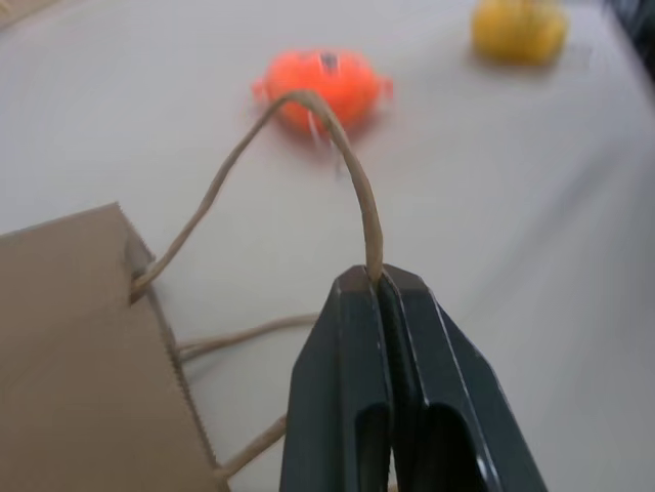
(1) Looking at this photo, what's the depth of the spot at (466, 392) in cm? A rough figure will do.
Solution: 6 cm
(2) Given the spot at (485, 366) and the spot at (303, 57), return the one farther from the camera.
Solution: the spot at (303, 57)
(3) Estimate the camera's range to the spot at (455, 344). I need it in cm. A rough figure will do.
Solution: 7 cm
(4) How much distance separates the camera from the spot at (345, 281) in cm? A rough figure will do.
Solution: 8 cm
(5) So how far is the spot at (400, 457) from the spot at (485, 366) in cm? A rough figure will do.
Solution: 2 cm
